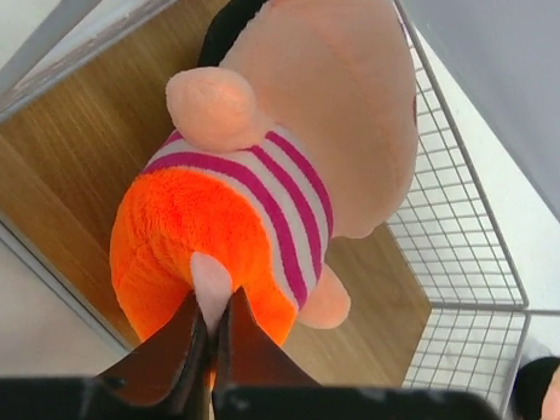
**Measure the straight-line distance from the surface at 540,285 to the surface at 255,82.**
Around 57.1 cm, point to point.

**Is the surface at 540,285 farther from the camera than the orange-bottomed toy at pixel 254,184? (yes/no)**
Yes.

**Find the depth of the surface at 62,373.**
The surface at 62,373 sits about 18.3 cm away.

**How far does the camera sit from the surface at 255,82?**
Somewhere near 16.7 cm.

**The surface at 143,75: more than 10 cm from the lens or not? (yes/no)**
Yes.

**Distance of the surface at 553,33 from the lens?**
Depth: 47.1 cm.

